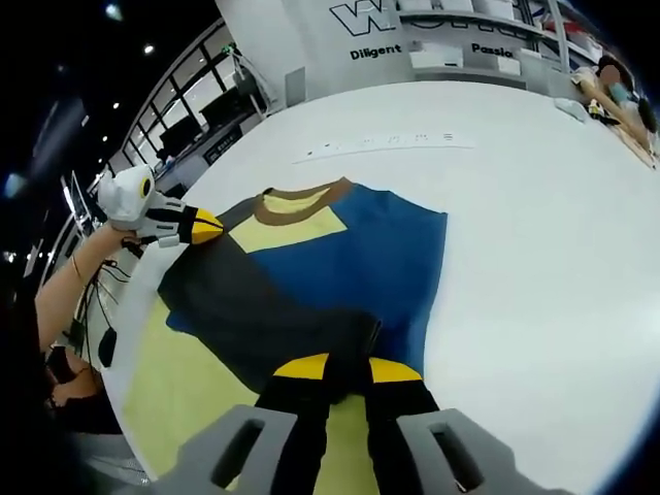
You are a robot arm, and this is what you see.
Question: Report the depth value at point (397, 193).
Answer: 215 mm

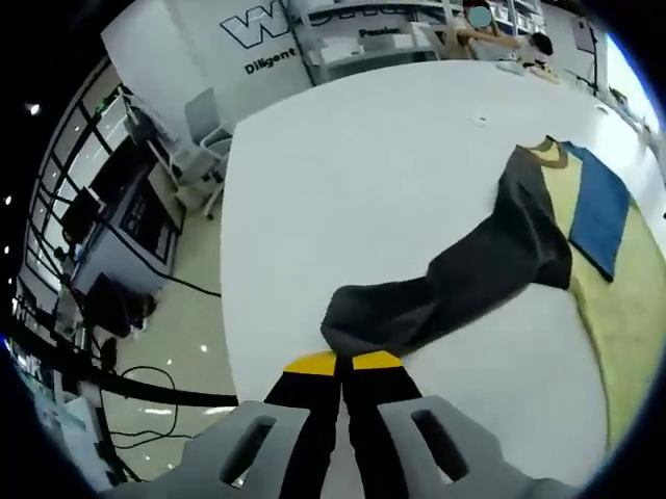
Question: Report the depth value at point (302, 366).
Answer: 91 mm

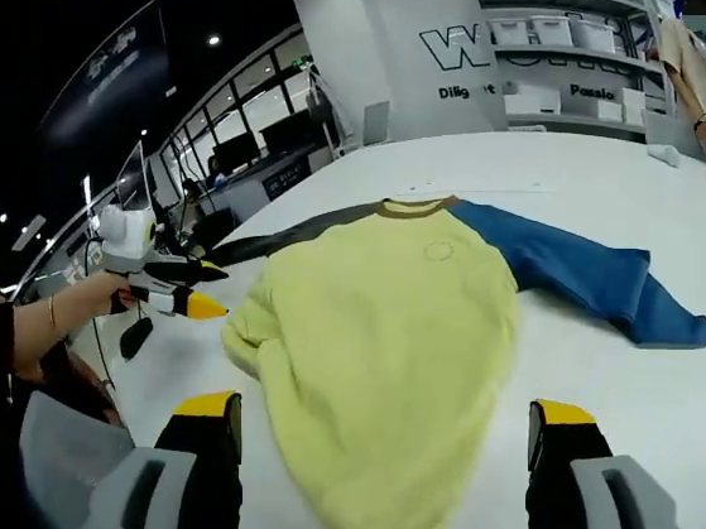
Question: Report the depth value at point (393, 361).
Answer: 184 mm

